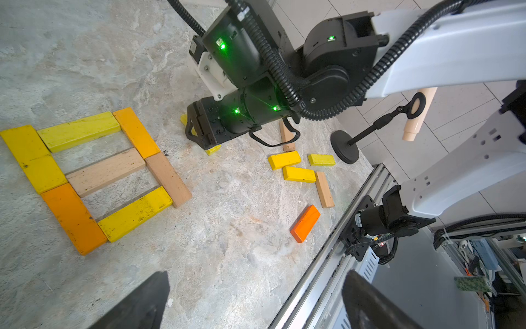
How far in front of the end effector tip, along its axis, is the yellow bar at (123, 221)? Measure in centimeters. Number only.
13.0

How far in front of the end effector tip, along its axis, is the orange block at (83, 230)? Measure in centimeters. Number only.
10.9

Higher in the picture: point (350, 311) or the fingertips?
the fingertips

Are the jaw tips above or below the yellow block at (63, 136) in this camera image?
below

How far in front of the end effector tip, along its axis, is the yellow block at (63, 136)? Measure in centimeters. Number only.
18.4

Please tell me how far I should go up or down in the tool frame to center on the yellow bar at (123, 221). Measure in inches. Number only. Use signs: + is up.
-3.0

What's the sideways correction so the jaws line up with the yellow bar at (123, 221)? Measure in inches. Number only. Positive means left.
7.0

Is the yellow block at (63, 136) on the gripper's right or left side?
left

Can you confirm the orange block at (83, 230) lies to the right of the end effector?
no

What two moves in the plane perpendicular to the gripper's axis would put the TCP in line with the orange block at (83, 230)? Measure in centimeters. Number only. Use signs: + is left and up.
21.1, -7.2

